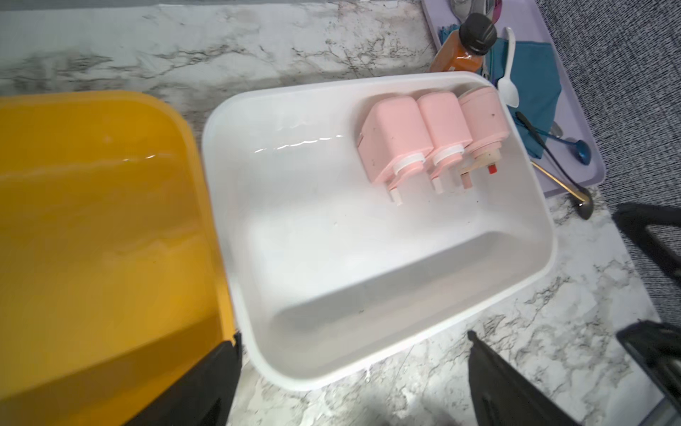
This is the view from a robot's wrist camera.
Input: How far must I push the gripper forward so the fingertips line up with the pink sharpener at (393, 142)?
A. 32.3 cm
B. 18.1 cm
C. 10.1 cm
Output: B. 18.1 cm
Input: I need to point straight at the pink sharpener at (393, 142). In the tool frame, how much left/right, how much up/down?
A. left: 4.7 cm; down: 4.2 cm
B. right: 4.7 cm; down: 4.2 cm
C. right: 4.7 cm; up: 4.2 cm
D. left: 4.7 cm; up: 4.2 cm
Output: C. right: 4.7 cm; up: 4.2 cm
